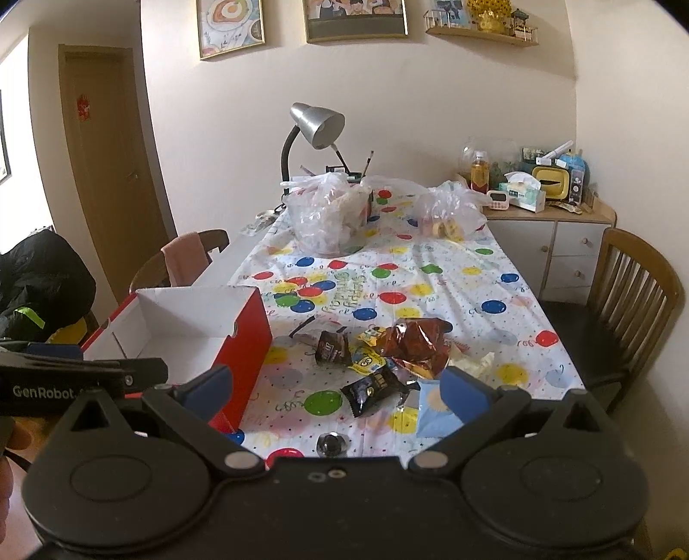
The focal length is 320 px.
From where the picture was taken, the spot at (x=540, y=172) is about 963 millimetres away.
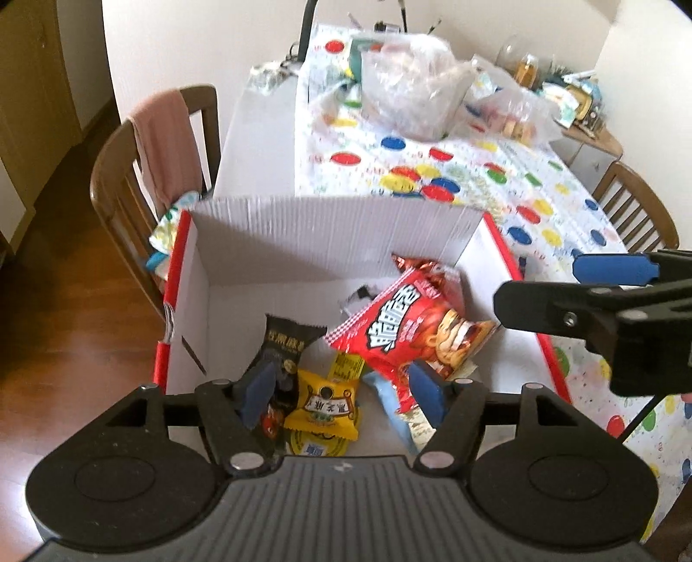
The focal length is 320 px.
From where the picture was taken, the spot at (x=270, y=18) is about 660 millimetres away.
